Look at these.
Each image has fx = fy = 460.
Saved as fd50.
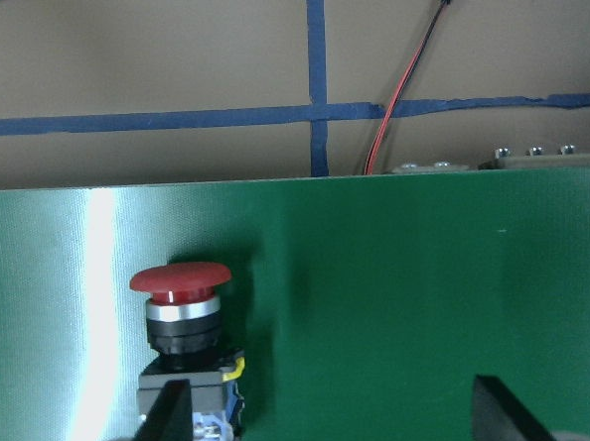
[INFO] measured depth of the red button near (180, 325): 18.3 cm
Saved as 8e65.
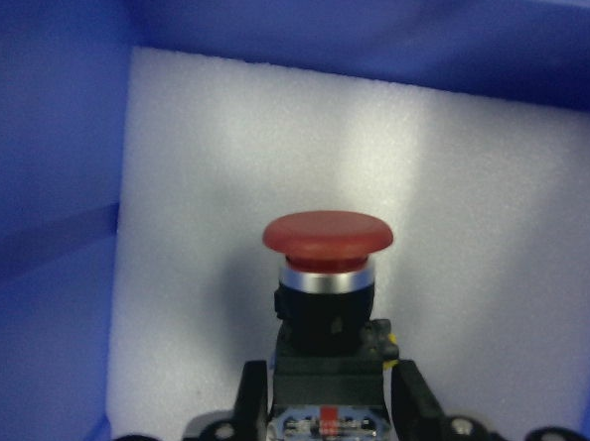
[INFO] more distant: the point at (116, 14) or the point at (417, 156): the point at (417, 156)
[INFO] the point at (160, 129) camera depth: 15.6 cm
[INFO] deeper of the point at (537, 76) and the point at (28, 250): the point at (537, 76)
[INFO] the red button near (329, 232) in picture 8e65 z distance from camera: 13.1 cm
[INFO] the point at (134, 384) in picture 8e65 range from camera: 17.0 cm
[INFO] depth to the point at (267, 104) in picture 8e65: 15.5 cm
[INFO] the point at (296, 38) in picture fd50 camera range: 27.4 cm
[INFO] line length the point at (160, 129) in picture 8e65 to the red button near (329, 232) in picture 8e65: 7.0 cm
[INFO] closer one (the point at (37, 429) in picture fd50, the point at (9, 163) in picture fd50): the point at (37, 429) in picture fd50
